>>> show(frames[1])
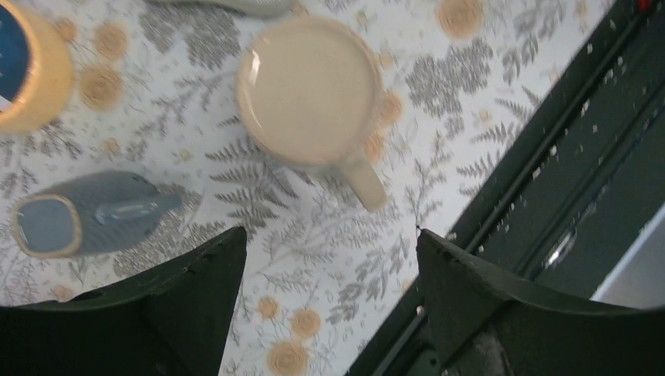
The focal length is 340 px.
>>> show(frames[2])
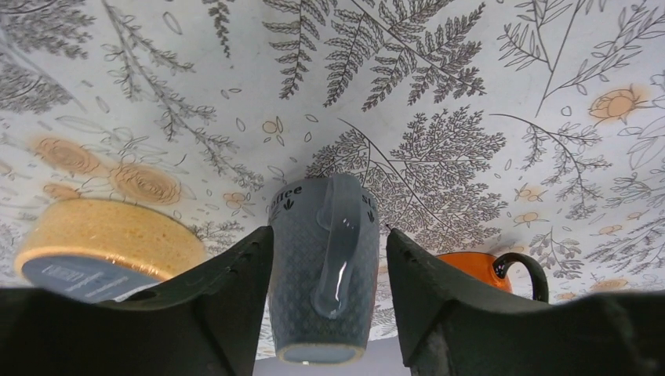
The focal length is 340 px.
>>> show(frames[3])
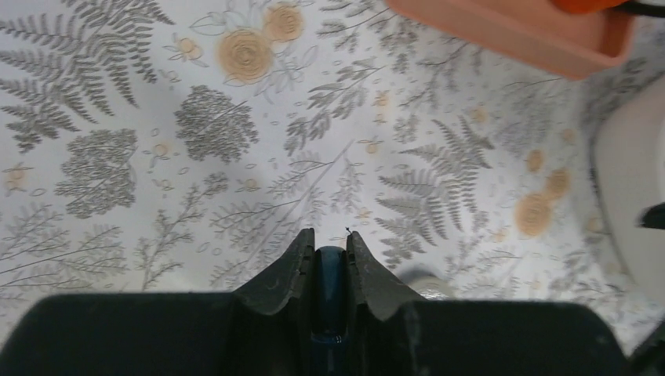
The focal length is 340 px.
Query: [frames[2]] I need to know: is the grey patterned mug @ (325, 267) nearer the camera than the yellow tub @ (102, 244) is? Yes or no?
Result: yes
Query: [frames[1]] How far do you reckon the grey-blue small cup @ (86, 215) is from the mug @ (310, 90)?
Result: 17.9 centimeters
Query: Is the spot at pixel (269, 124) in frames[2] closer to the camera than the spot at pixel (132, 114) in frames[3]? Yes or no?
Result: yes
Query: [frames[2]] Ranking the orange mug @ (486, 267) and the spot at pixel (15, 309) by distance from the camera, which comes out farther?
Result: the orange mug @ (486, 267)
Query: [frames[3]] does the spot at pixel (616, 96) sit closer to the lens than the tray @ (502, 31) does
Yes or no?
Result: no
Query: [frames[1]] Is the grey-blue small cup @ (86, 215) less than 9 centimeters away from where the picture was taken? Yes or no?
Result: no
